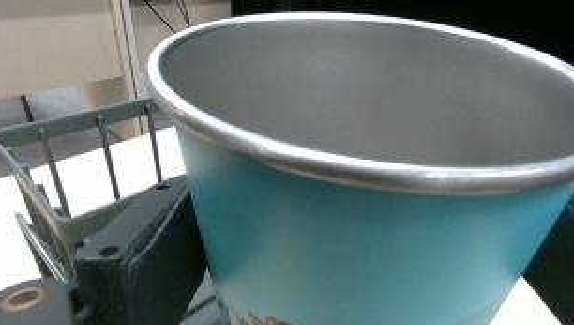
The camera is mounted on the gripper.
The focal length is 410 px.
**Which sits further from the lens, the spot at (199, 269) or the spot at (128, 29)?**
spot at (128, 29)

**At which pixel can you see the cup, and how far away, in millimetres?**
(381, 222), 48mm

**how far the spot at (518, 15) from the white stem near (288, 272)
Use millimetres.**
No white stem in this image.

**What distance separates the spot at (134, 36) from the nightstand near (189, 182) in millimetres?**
No nightstand visible.

